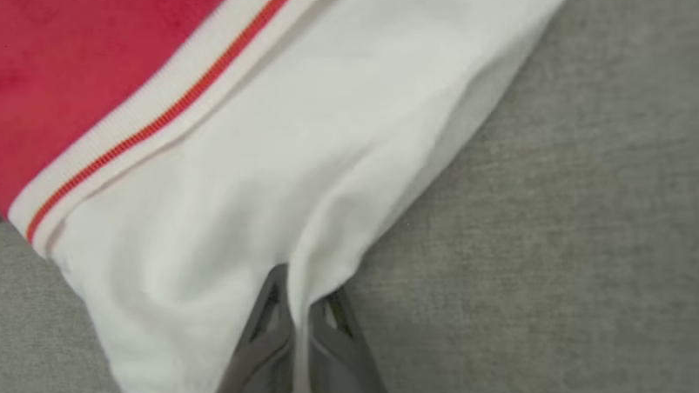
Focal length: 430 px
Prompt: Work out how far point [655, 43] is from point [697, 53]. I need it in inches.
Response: 0.3 in

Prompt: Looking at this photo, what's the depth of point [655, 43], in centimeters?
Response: 8.6 cm

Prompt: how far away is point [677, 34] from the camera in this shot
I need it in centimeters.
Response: 8.6 cm

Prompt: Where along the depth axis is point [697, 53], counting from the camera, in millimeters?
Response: 86 mm

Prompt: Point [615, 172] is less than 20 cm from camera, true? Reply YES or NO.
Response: YES

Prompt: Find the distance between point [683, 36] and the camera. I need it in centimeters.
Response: 8.6 cm

